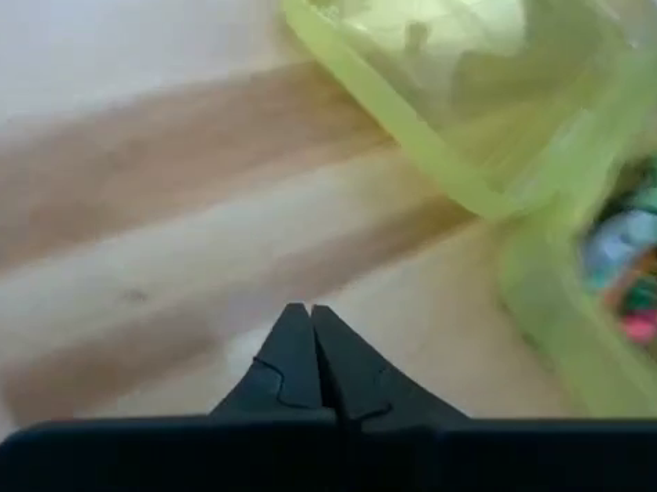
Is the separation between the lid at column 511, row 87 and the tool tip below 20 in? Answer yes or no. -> yes
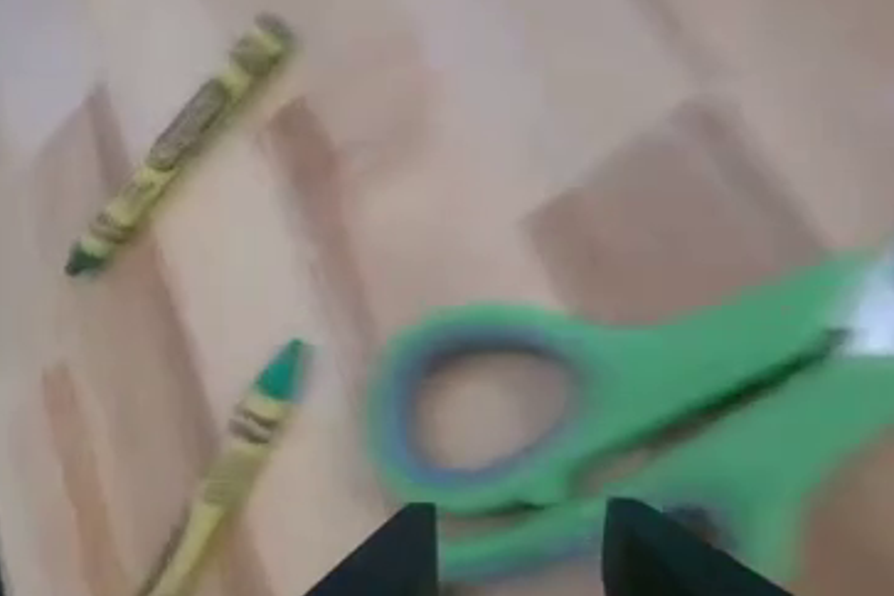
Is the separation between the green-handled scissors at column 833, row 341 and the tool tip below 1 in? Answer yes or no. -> no
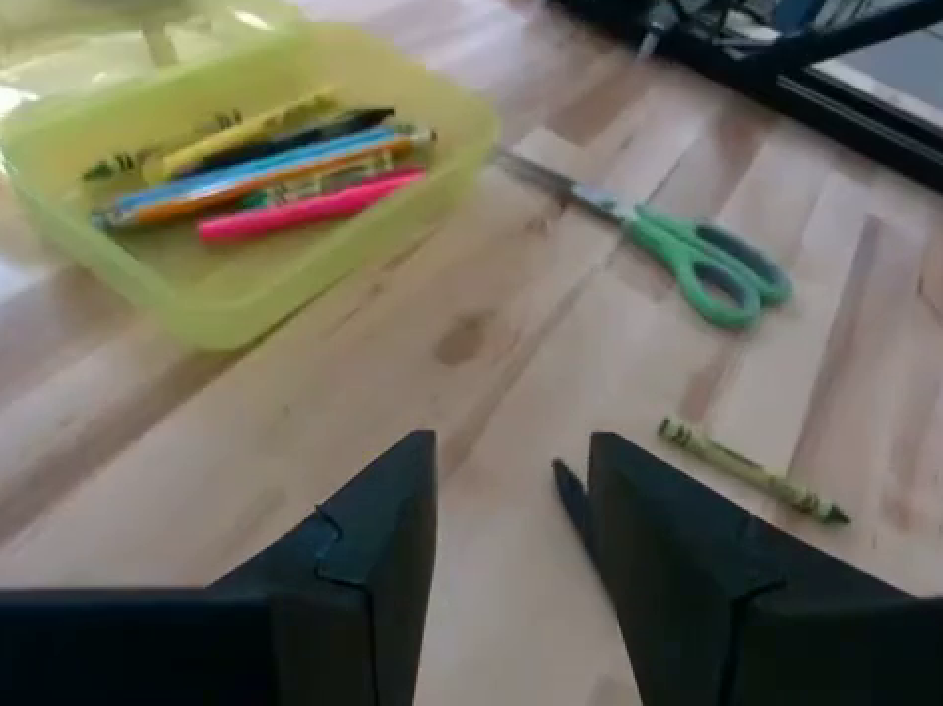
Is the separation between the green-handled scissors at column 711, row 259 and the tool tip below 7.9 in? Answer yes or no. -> no
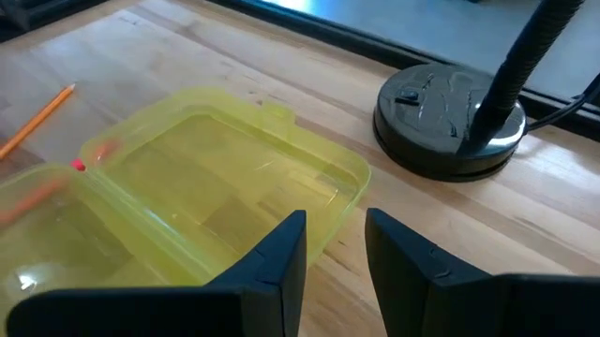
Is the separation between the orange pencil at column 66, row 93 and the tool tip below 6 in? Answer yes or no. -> no
